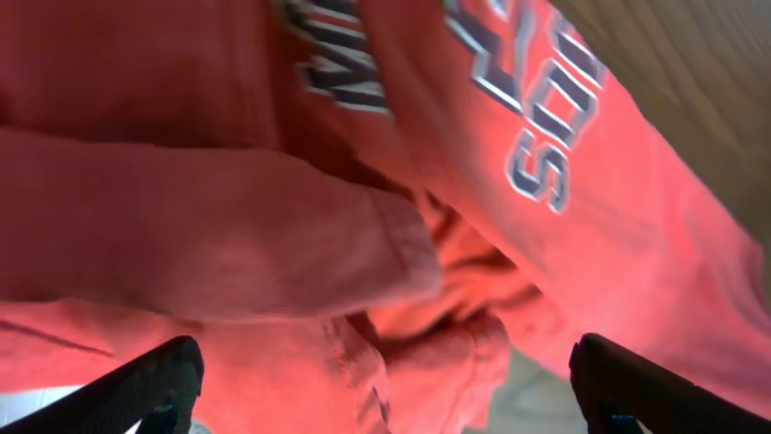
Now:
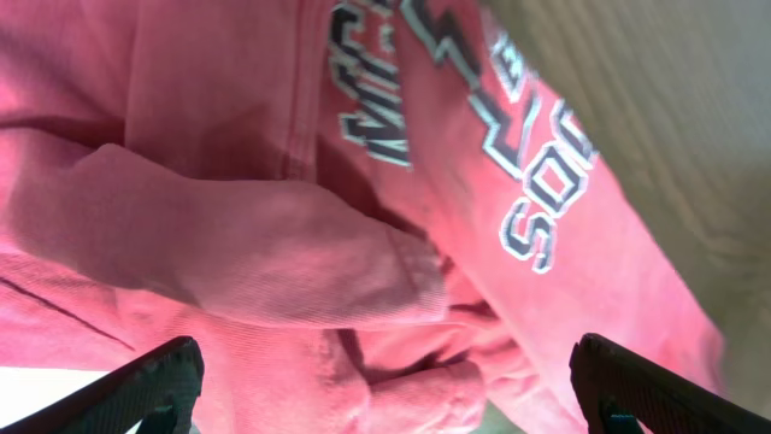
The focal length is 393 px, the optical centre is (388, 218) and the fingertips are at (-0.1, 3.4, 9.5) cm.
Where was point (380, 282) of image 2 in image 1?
[363, 263]
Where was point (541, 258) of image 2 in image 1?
[556, 195]
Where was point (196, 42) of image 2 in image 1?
out of view
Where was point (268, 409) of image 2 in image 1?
[275, 400]
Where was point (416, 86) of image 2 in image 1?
[380, 15]
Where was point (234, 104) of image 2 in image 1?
[156, 63]
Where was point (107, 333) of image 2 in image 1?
[82, 345]
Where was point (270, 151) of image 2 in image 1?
[215, 114]
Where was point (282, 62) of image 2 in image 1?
[206, 4]
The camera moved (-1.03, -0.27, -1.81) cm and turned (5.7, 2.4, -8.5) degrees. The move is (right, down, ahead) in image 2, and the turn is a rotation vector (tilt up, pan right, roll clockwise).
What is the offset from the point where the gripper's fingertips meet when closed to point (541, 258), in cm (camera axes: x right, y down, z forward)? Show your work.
Same point in image 1: (556, 195)
Lens distortion: small
With the camera's turn undone = (556, 195) rotated by (-5.7, -2.4, 8.5) degrees = (536, 258)
Shift in x = 536 − 541 = -5 px, too small to triangulate
Estimated depth ≈ 23.0 cm
Right of the camera = (x − centre x) × depth ÷ focal length = (541 − 388) × 23.0 ÷ 393 = 9.0 cm
Down from the camera = (y − centre y) × depth ÷ focal length = (258 − 218) × 23.0 ÷ 393 = 2.3 cm
Offset = (right, down, depth) − fingertips = (9.0, 2.3, 23.0) − (-0.1, 3.4, 9.5) = (9.1, -1.1, 13.5) cm
Between the fingers? no
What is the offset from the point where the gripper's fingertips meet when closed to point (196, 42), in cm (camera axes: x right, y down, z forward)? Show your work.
Same point in image 1: out of view, so can't triangulate
Estimated depth ≈ 10.6 cm
Right of the camera = (x − centre x) × depth ÷ focal length = (196 − 388) × 10.6 ÷ 393 = -5.2 cm
Down from the camera = (y − centre y) × depth ÷ focal length = (42 − 218) × 10.6 ÷ 393 = -4.7 cm
Offset = (right, down, depth) − fingertips = (-5.2, -4.7, 10.6) − (-0.1, 3.4, 9.5) = (-5.1, -8.1, 1.1) cm
Between the fingers? no
